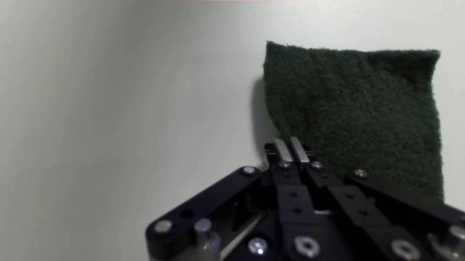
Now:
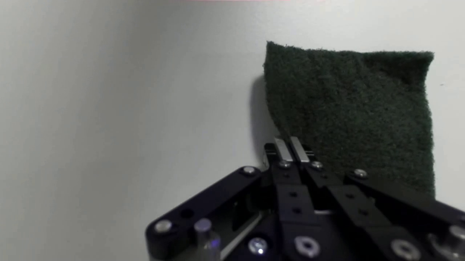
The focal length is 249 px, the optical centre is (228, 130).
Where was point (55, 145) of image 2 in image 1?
[38, 155]
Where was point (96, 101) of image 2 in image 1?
[78, 112]
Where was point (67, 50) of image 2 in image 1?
[51, 62]
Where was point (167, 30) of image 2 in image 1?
[148, 43]
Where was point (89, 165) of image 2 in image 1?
[69, 175]
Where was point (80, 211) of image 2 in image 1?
[60, 221]
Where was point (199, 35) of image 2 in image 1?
[180, 47]
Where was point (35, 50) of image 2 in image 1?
[21, 62]
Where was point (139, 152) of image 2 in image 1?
[118, 163]
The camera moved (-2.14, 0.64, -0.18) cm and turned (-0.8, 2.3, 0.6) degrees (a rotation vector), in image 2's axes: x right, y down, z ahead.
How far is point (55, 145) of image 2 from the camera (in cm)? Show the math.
Same point in image 1: (38, 155)
Lens distortion: small
With the camera's turn undone = (38, 155) rotated by (0.8, -2.3, -0.6) degrees = (22, 154)
Disparity in x = 22 - 55 = -33 px
Pixels from centre = 22 - 228 = -206 px
Depth = (focal length * move right - pixels from centre * move ahead) / disparity = (249 * (-2.14) - (-206) * (-0.18)) / (-33) = (-532.86 - 37.08) / (-33) = -569.94 / (-33) = 17.3 cm
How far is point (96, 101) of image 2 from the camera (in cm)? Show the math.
Same point in image 1: (78, 112)
Lens distortion: small
With the camera's turn undone = (78, 112) rotated by (0.8, -2.3, -0.6) degrees = (64, 110)
Disparity in x = 64 - 96 = -32 px
Pixels from centre = 64 - 228 = -164 px
Depth = (focal length * move right - pixels from centre * move ahead) / disparity = (249 * (-2.14) - (-164) * (-0.18)) / (-32) = (-532.86 - 29.52) / (-32) = -562.38 / (-32) = 17.6 cm
